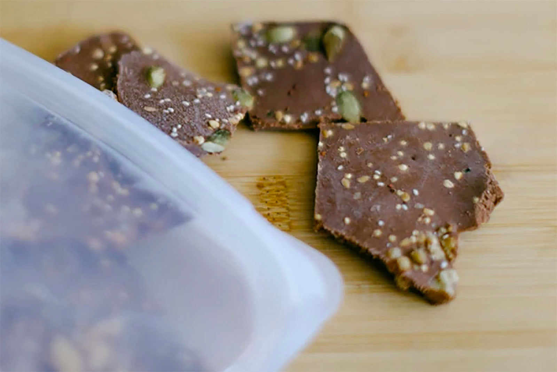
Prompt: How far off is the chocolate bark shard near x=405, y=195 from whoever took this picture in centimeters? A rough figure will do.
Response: 27 centimetres

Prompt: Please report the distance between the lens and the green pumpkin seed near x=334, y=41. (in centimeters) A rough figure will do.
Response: 30 centimetres

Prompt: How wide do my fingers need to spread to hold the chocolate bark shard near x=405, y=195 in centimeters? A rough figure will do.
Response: 5 centimetres

